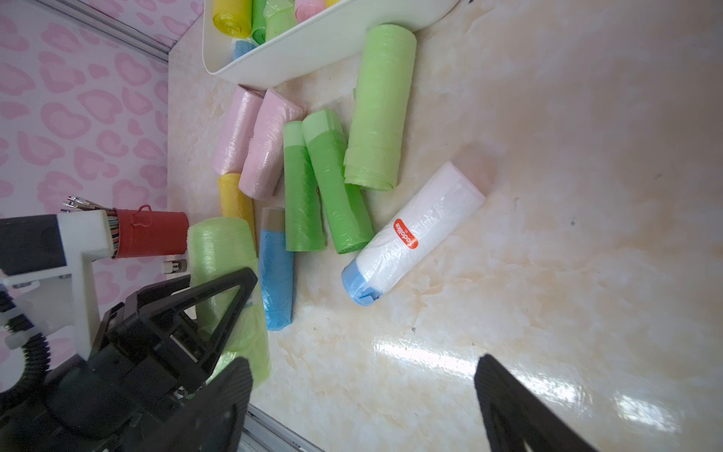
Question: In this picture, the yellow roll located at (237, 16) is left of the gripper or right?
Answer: left

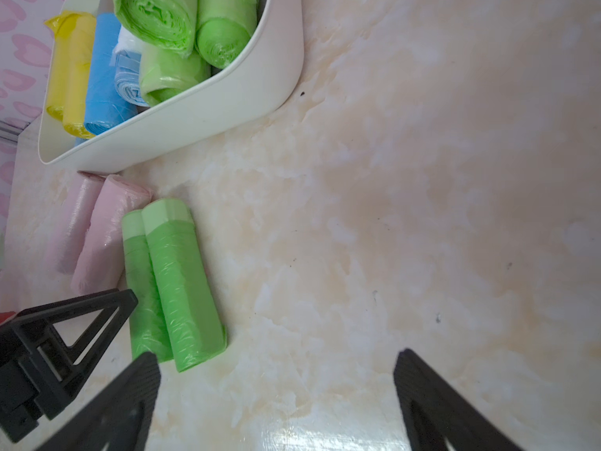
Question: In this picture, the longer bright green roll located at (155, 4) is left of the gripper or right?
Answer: left

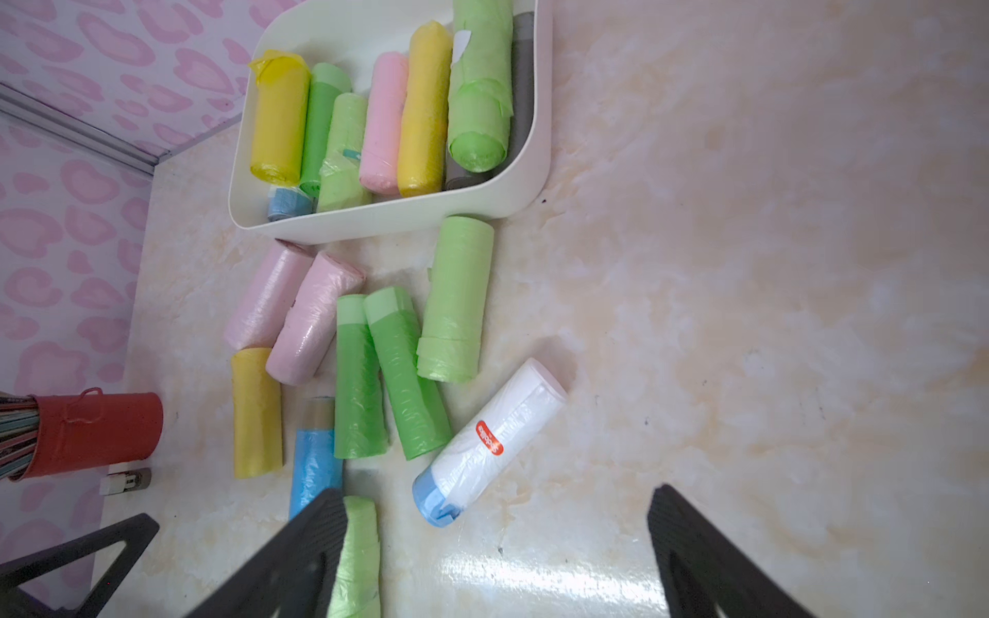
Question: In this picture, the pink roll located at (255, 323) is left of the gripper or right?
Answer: left

